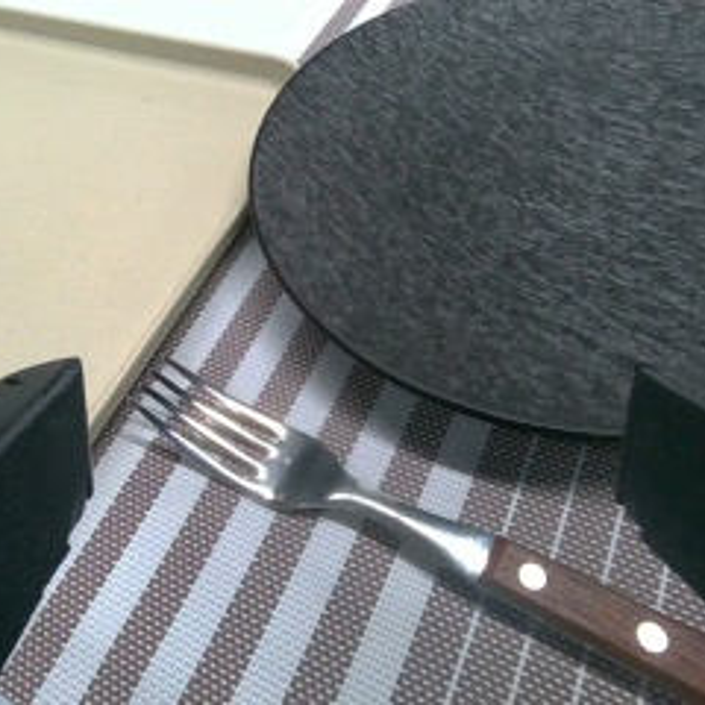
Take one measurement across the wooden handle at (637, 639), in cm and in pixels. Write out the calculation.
Actual size ~ 1.3 cm
Edges: (626, 664), (651, 611)
Size in pixels = sqrt((651 - 626)**2 + (664 - 611)**2) = 59 px
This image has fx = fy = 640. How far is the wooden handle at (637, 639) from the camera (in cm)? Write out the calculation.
Distance from the camera = focal length * actual size / size in pixels = 640 * 1.3 / 59 = 14.1 cm
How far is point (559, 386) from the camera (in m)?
0.172
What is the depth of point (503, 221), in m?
0.215
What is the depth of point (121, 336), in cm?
21.7
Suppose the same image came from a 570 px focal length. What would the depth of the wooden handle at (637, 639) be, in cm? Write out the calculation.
Distance from the camera = focal length * actual size / size in pixels = 570 * 1.3 / 59 = 12.6 cm
